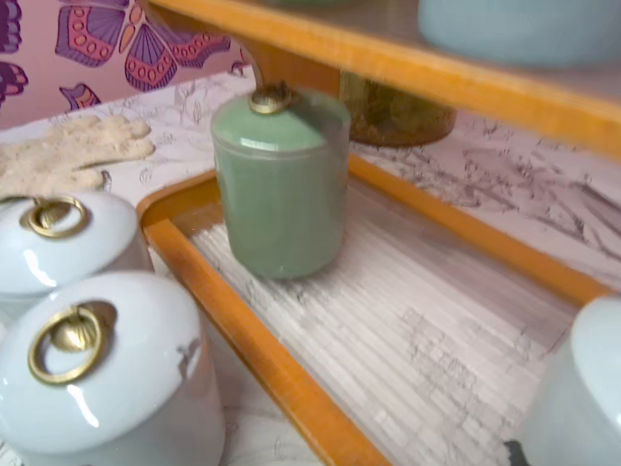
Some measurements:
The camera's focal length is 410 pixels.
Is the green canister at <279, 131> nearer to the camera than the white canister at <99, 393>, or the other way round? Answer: the white canister
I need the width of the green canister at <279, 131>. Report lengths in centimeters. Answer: 7.4 centimeters
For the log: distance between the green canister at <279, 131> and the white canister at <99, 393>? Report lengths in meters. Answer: 0.140 meters
